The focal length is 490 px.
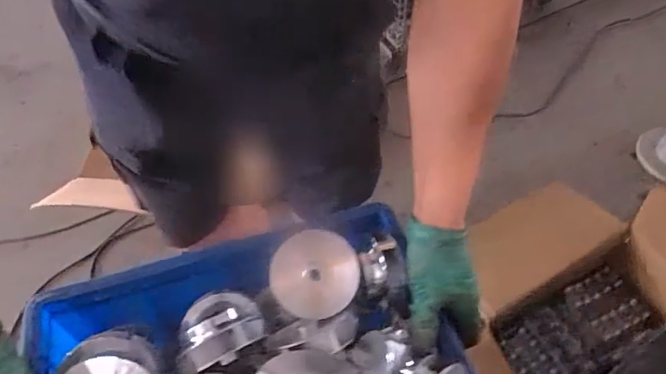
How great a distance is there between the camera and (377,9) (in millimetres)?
587

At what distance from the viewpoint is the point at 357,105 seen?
642 mm

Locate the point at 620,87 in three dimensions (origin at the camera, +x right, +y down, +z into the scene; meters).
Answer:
(1.011, -0.349, 1.693)

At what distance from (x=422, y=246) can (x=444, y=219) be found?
37mm

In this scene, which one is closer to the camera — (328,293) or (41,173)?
(328,293)

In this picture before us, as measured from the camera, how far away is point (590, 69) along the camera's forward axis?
1.811 metres

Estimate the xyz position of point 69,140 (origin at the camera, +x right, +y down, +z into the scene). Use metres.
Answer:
(-0.948, -0.167, 1.782)

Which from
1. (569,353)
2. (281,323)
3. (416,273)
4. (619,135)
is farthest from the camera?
(619,135)

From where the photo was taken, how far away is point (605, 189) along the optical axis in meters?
1.497

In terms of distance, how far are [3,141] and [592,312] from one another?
5.849 feet

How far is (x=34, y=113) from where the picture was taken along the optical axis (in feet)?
5.620

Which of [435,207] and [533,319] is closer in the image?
[435,207]

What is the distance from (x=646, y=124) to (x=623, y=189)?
245mm

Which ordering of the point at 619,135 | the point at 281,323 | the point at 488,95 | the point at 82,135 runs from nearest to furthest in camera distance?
the point at 488,95 → the point at 281,323 → the point at 619,135 → the point at 82,135

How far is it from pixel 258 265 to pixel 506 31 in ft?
1.275

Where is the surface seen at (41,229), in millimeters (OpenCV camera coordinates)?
(-965, 140, 1653)

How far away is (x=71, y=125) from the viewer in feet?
5.898

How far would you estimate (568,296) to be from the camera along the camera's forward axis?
1024mm

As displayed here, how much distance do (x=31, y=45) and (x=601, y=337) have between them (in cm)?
195.3

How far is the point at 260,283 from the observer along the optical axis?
606mm

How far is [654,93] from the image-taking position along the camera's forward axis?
1.609 metres

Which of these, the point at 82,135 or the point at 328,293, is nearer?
the point at 328,293

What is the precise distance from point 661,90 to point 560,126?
33.0cm
